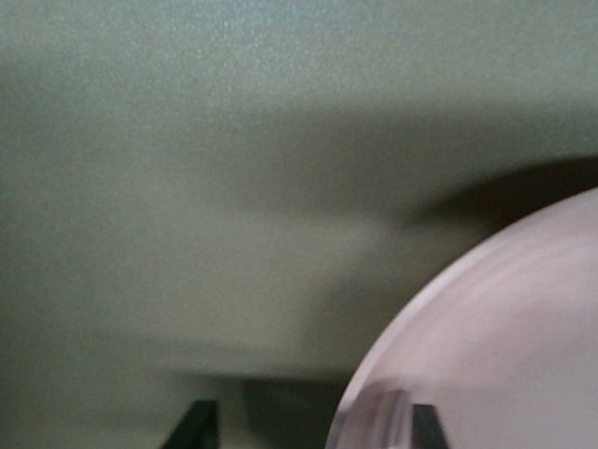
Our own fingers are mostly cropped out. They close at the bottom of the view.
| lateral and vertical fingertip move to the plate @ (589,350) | right 8.3 centimeters; up 3.3 centimeters |
